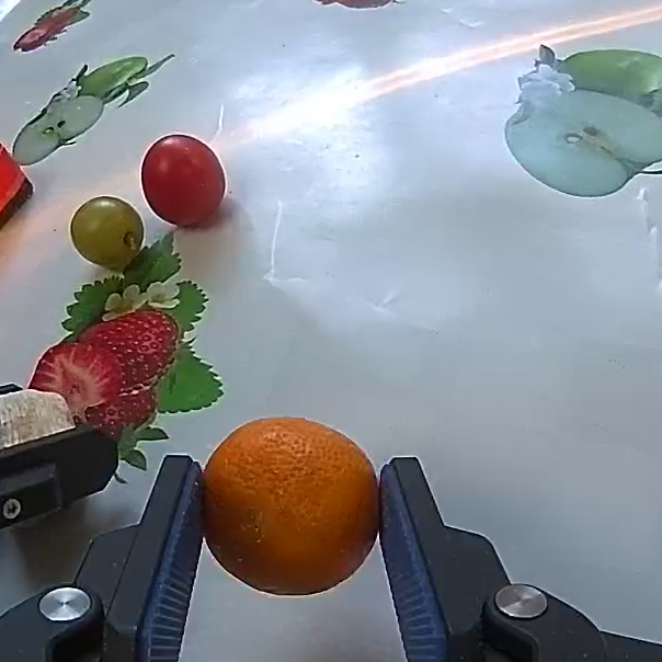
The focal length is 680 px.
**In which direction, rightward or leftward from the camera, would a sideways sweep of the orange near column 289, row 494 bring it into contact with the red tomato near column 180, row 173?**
Leftward

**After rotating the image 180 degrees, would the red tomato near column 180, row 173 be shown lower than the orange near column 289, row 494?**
Yes

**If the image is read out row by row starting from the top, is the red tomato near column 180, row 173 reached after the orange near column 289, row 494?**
No

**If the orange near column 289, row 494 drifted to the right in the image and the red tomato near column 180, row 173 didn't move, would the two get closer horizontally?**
No

